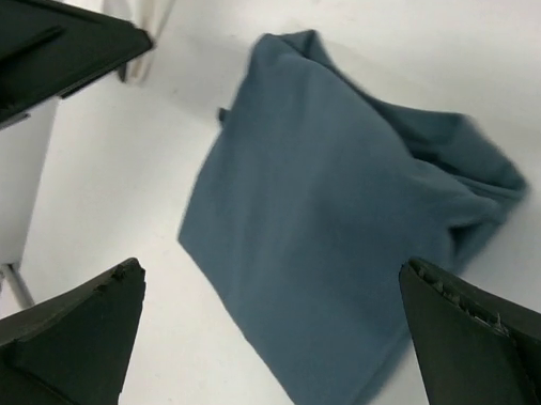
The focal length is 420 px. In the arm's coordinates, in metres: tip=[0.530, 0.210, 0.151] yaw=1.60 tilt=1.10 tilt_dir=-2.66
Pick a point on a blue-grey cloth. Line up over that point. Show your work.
Blue-grey cloth: pixel (327, 183)
Where the gripper would land: (435, 252)
Offset right in the picture: about -0.055 m
Offset up in the picture: about 0.047 m
Picture right, in the arm's axes = (cos(yaw), sin(yaw)) = (cos(1.60), sin(1.60)) = (-0.029, 1.000)
Picture up, in the arm's axes = (-sin(yaw), cos(yaw)) = (-1.000, -0.029)
Move = offset right * picture right + offset up * picture up = -0.055 * (-0.029, 1.000) + 0.047 * (-1.000, -0.029) = (-0.045, -0.056) m
New position = tip + move = (0.530, 0.210) + (-0.045, -0.056) = (0.485, 0.154) m
Distance to move = sqrt((-0.045)^2 + (-0.056)^2) = 0.072 m
Lined up already (within 0.02 m)? 0.072 >= 0.02, so no
